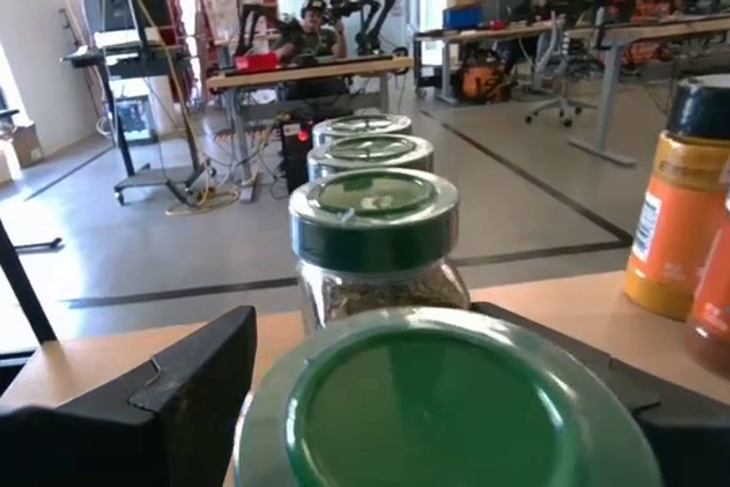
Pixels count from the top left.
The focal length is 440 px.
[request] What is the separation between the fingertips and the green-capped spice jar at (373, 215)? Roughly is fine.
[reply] about 3 cm
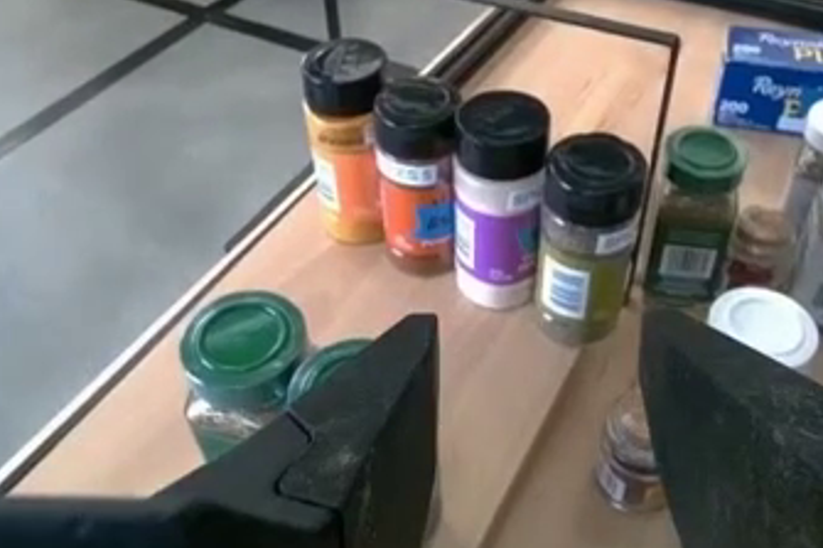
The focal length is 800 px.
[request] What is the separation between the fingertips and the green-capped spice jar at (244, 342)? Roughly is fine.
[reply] about 19 cm
